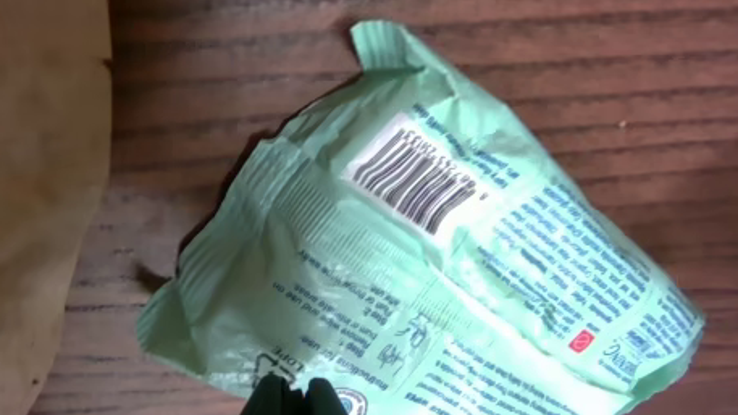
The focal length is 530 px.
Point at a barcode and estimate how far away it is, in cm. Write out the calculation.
Location: (409, 175)
Edge pixels: (395, 208), (438, 150)
Apparent size = sqrt((438 - 395)^2 + (208 - 150)^2) = 72 px
Real size ≈ 1.3 cm
Depth = focal length * real size / apparent size = 530 * 1.3 / 72 = 9.6 cm
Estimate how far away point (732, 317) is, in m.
0.172
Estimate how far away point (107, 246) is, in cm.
10.5
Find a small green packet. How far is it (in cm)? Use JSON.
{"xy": [406, 267], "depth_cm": 10.1}
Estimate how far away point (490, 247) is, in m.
0.104
